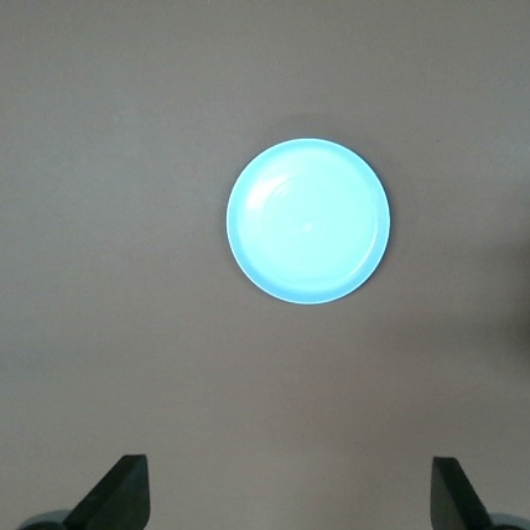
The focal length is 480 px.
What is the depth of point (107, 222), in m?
0.57
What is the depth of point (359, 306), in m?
0.58
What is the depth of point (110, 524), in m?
0.12
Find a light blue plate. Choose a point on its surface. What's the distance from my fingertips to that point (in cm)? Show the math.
Where the fingertips would meet: at (289, 484), depth: about 16.4 cm
Light blue plate: at (308, 211), depth: about 55.3 cm
Forward = object depth - fingertip depth = 55.3 - 16.4 = 38.9 cm
Right of the fingertips: about -0.2 cm
Down from the fingertips: about -16.7 cm
Straight-line distance = sqrt(forward^2 + right^2 + down^2) = sqrt(38.9^2 + (-0.2)^2 + (-16.7)^2) = 42.3 cm
